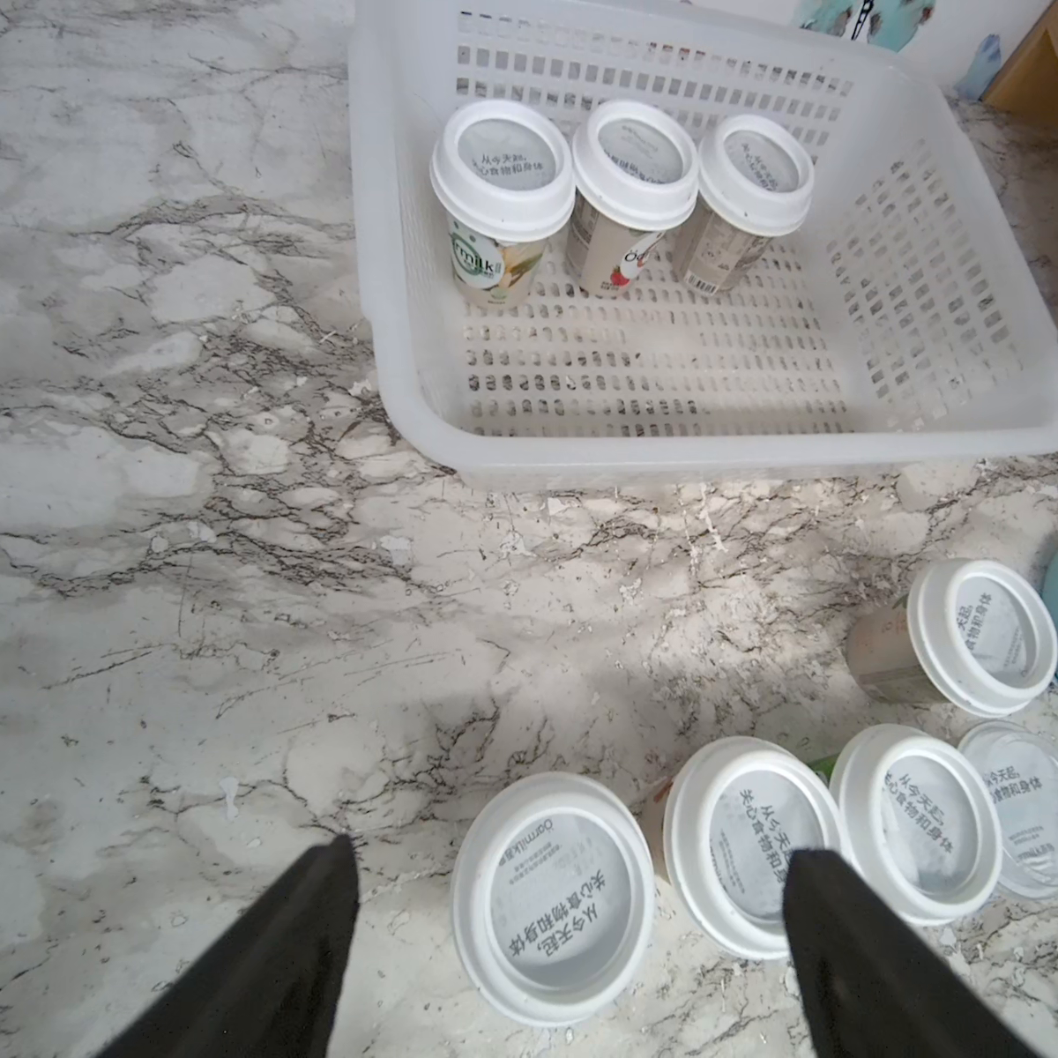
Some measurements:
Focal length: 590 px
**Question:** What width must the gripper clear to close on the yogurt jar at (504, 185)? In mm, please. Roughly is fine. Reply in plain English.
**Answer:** A gripper closing on the yogurt jar at (504, 185) needs an opening of about 63 mm.

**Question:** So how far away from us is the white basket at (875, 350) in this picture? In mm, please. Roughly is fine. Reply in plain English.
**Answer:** From where the picture was taken, the white basket at (875, 350) is about 378 mm away.

